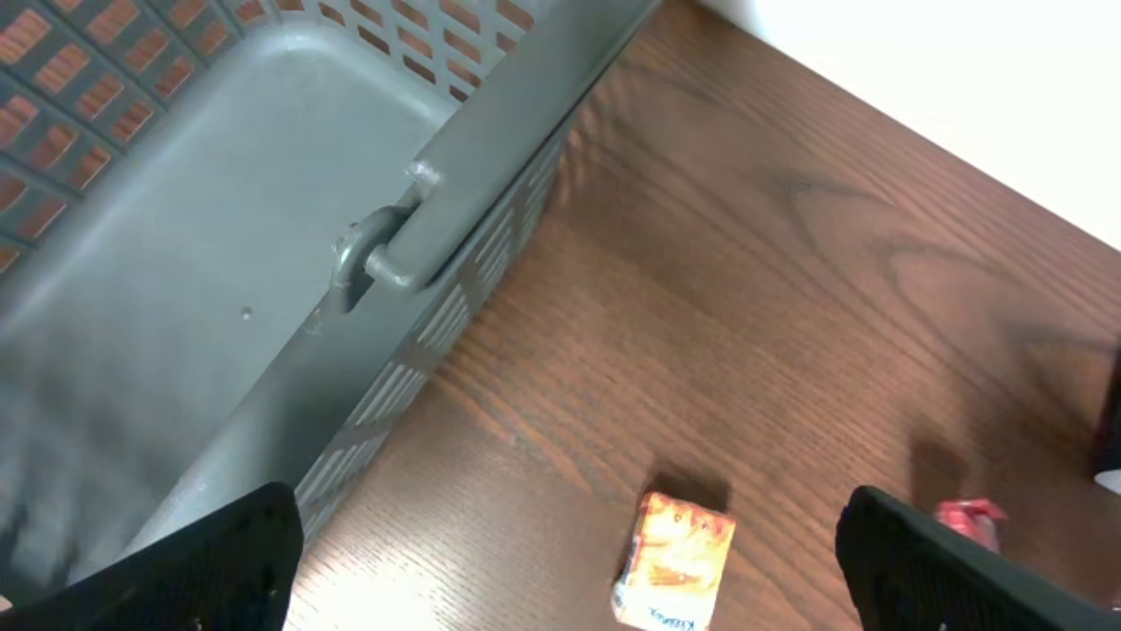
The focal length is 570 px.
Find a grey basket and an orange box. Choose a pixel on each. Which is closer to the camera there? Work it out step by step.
Grey basket: pixel (270, 211), depth: about 37.6 cm
Orange box: pixel (668, 586), depth: about 32.2 cm
Compare the depths: 32.2 < 37.6
Closer: orange box
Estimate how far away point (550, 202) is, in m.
0.397
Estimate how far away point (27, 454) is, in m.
0.336
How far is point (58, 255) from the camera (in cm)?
35.4
